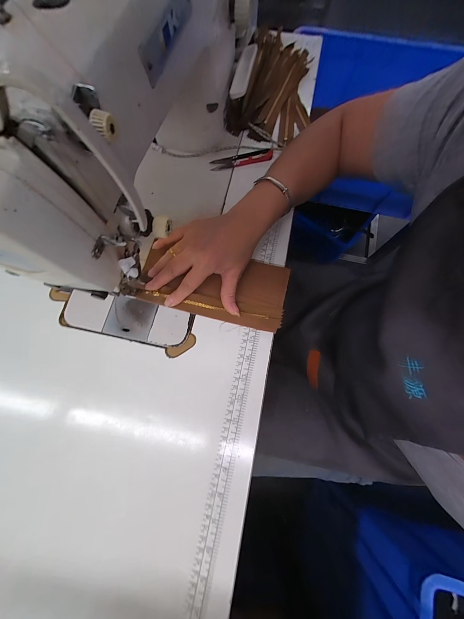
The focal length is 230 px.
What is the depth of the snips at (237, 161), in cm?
39.0
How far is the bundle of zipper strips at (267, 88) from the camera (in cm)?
41.4
